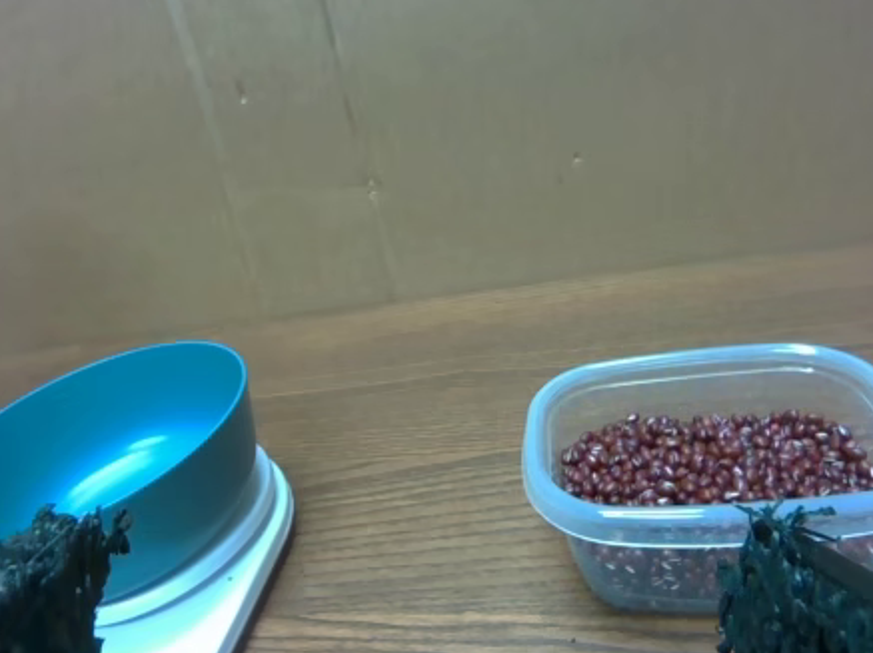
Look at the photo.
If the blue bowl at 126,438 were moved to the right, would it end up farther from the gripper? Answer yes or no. no
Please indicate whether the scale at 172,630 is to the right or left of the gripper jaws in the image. left
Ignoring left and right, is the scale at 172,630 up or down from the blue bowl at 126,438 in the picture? down
